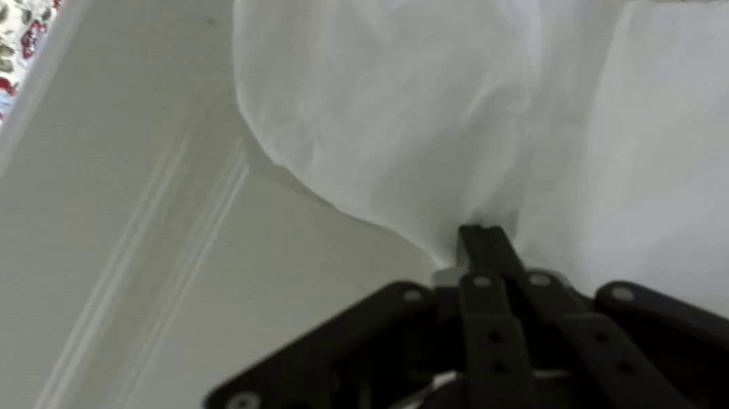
- For this image, determine the depth of the surface at (209, 207). Answer in centimetres.
- 19.0 cm.
- Which is farther out, the surface at (546, 272) or the surface at (423, 6)?
- The surface at (423, 6).
- The surface at (435, 26) and the surface at (146, 175): which is further from the camera?
- The surface at (146, 175).
- How far off is the surface at (668, 249) from whoever took this picture? Answer in centimetres.
- 16.6 cm.
- Find the depth of the surface at (199, 218). Answer in centimetres.
- 19.1 cm.
